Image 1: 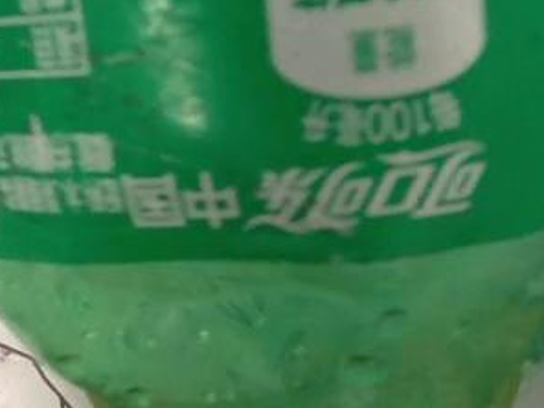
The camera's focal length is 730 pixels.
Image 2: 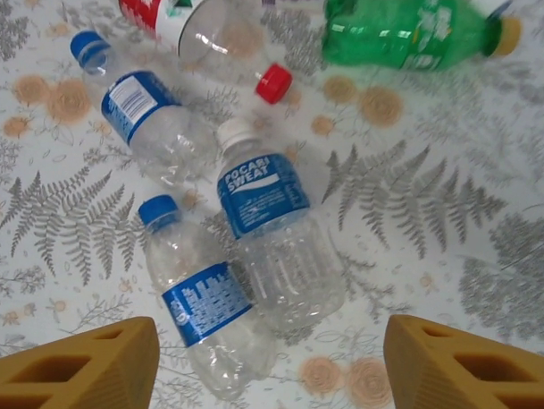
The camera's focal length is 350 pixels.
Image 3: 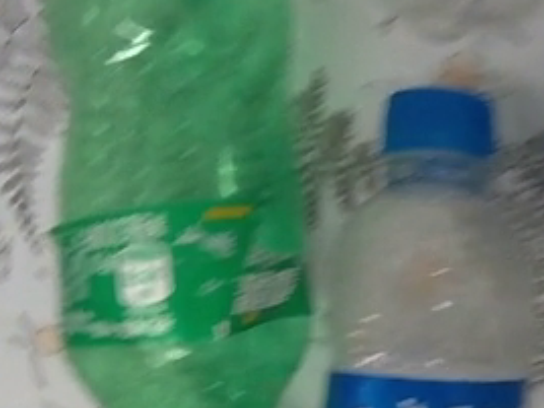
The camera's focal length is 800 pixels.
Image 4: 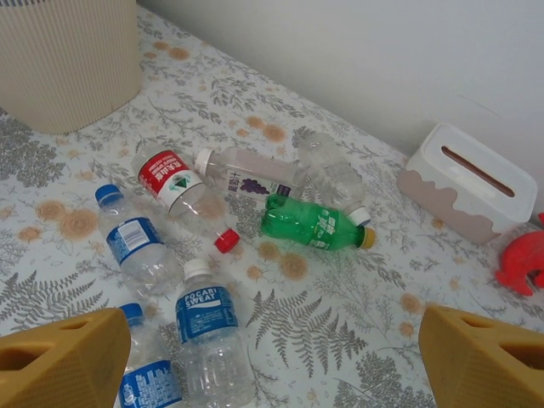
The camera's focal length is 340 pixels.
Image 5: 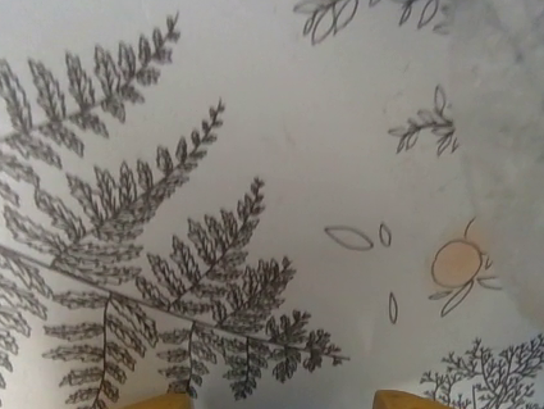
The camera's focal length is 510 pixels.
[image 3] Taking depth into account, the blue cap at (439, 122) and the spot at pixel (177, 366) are 9 cm apart.
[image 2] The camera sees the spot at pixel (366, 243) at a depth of 30 cm.
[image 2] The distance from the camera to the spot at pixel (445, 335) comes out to 8 cm.
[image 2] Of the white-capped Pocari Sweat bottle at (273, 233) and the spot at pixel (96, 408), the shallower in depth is the spot at pixel (96, 408).
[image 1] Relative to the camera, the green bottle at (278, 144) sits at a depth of 5 cm.
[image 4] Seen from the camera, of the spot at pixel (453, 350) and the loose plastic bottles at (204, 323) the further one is the loose plastic bottles at (204, 323).
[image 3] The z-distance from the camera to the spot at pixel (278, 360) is 20 cm.
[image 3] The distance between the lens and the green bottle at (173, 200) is 19 cm.
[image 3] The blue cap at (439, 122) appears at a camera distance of 20 cm.
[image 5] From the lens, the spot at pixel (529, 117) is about 8 cm away.
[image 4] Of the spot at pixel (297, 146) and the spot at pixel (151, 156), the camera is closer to the spot at pixel (151, 156).
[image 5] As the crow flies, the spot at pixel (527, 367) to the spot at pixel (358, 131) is 7 cm.
